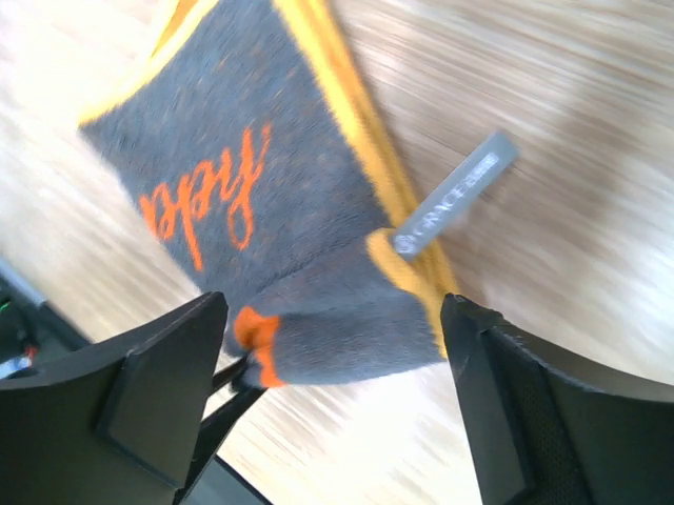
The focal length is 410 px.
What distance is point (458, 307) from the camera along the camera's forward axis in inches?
5.30

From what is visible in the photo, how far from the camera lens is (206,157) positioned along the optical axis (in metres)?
0.209

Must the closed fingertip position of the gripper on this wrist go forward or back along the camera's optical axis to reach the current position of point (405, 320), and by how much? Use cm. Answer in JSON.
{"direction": "forward", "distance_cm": 2.4}

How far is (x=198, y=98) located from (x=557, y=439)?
0.204 meters

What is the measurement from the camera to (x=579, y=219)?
14.3cm

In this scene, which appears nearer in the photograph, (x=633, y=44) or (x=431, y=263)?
(x=633, y=44)

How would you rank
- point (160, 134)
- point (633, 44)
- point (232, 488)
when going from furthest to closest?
1. point (232, 488)
2. point (160, 134)
3. point (633, 44)

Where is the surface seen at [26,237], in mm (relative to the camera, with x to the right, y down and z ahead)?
(-272, -13, 356)

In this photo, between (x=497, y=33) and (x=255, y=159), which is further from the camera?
(x=255, y=159)

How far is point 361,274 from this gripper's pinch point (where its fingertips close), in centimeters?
2.6

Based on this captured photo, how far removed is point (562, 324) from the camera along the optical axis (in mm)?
157

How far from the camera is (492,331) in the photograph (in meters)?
0.106

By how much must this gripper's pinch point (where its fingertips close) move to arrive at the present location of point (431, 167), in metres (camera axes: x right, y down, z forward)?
(0.039, -0.051, 0.014)

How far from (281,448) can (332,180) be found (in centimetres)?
19.1

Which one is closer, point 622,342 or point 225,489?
point 622,342

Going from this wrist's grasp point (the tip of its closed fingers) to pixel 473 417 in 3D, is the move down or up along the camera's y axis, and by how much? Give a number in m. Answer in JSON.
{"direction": "down", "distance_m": 0.030}

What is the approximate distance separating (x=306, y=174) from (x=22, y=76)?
0.793ft

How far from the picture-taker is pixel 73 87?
25.7cm

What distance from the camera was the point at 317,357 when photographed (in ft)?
0.637

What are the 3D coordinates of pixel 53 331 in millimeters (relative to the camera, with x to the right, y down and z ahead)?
(-263, 74, 376)

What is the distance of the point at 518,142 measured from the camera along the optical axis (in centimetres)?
14.5

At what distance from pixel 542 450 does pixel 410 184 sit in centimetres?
11.3

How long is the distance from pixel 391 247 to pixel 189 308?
78 millimetres

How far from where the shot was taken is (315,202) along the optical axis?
18.3cm

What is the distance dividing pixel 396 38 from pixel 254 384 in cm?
16.6

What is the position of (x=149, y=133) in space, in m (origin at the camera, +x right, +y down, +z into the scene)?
(-0.106, -0.067, 0.230)

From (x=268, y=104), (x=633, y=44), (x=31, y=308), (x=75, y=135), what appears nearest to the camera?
(x=633, y=44)
